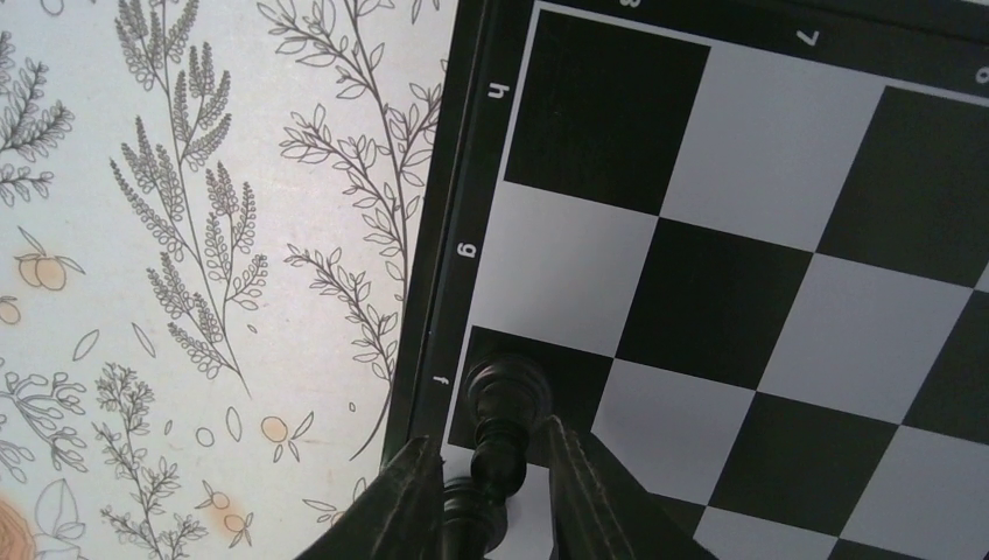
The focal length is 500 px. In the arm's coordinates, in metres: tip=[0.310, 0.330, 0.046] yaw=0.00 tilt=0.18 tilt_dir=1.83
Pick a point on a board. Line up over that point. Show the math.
Board: pixel (719, 236)
Going straight down, the gripper lands at: (506, 462)
Error right in the image ≈ 0.042 m
Error up in the image ≈ 0.040 m
Image right, in the arm's axes = (cos(yaw), sin(yaw)) = (cos(0.00), sin(0.00)) = (1.000, 0.000)
Image up, in the arm's axes = (-sin(yaw), cos(yaw)) = (0.000, 1.000)
Move = error right × image right + error up × image up = 0.042 × (1.000, 0.000) + 0.040 × (0.000, 1.000) = (0.042, 0.040) m
Target = tip + move = (0.310, 0.330) + (0.042, 0.040) = (0.352, 0.370) m
Distance to move = √(0.042² + 0.040²) = 0.058 m
Already lined up (within 0.02 m)? 0.058 ≥ 0.02, so no
